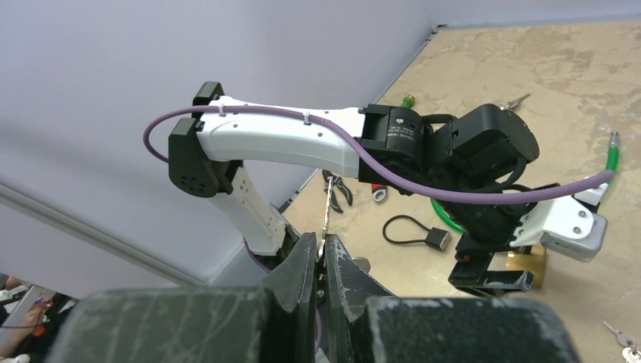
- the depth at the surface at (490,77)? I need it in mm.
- 718 millimetres
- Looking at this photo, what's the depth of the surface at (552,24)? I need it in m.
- 0.699 metres
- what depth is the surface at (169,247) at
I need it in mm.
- 839 millimetres
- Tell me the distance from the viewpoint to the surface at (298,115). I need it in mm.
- 348 millimetres
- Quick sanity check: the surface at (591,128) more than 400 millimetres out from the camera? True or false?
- true
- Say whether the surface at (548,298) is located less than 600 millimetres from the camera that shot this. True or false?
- true
